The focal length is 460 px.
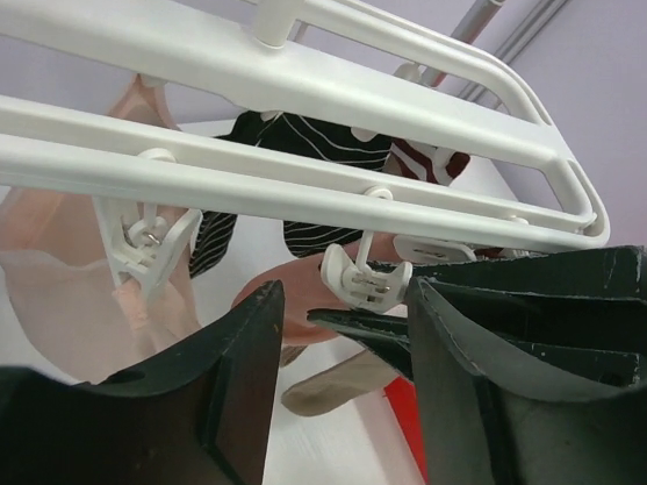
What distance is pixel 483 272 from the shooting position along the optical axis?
0.179m

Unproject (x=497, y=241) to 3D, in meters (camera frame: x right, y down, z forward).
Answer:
(0.071, -0.001, 0.181)

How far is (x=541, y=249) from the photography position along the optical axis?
193 mm

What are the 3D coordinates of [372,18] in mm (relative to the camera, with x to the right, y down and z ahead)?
(24, -110, 219)

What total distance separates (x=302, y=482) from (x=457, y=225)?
407 mm

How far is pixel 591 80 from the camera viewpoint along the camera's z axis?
75.3 centimetres

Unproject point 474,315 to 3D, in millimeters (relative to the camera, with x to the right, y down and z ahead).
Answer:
(64, 31, 190)

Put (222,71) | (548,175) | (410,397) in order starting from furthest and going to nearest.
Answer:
(410,397) → (548,175) → (222,71)

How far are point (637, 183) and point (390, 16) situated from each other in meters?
0.708

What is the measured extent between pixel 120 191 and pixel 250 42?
65mm

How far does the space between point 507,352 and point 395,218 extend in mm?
75

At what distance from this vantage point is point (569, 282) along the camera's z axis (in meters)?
0.164

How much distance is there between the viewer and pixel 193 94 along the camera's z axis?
0.616m

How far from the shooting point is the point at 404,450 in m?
0.536

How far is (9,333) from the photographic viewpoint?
1.434ft

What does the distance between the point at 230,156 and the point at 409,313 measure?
7.1 cm

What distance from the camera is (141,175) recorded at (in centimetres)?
11.3

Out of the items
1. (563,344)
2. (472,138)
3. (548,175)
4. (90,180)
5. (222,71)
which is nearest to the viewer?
(90,180)

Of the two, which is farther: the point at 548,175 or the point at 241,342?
the point at 548,175

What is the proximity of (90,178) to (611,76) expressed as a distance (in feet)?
2.815

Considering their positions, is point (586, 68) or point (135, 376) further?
point (586, 68)

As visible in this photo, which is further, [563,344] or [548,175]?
[548,175]

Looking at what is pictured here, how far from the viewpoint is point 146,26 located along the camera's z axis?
11.9cm
